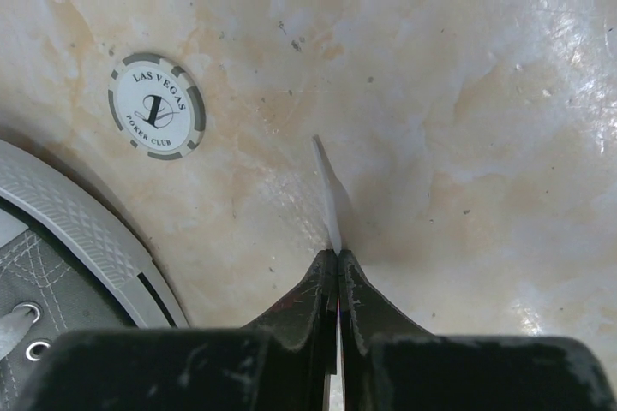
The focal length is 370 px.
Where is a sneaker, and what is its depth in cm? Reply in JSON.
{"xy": [73, 278], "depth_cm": 15.0}
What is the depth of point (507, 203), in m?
0.128
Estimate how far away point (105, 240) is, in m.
0.157
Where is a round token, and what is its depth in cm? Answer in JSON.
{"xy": [153, 94], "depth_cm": 13.7}
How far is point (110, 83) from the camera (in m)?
0.141
